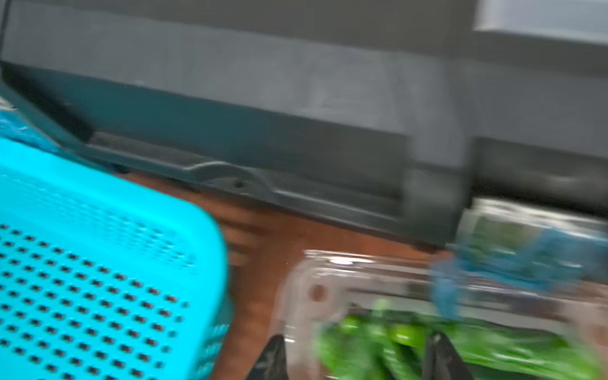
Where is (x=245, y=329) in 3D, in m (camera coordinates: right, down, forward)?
(-0.035, 0.083, 0.267)

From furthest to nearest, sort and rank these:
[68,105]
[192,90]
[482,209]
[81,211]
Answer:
[81,211]
[68,105]
[192,90]
[482,209]

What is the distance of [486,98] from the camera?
4.10 inches

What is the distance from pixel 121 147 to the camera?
216mm

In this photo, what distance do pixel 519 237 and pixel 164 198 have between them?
0.175 m

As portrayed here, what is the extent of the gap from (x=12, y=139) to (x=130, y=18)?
0.481 ft

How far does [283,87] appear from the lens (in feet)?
0.431

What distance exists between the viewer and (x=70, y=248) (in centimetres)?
31.9

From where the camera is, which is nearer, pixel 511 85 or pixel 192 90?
pixel 511 85

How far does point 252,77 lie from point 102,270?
23.2 cm

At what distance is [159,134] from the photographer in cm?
19.4

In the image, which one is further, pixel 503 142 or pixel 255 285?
pixel 255 285

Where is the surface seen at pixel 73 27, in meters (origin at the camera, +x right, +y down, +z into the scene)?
(-0.093, -0.064, 0.167)

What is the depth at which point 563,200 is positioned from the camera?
115 millimetres

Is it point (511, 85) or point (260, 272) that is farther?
point (260, 272)

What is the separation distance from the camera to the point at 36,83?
193 mm

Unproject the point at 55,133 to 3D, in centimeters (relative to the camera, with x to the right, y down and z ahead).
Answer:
(-12.7, -2.9, 22.0)

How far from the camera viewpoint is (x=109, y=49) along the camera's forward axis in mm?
161

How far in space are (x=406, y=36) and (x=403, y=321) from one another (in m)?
0.160

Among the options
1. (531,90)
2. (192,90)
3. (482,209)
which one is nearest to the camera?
(531,90)

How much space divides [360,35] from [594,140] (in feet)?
0.252

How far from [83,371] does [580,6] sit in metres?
0.333

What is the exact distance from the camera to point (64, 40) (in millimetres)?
169
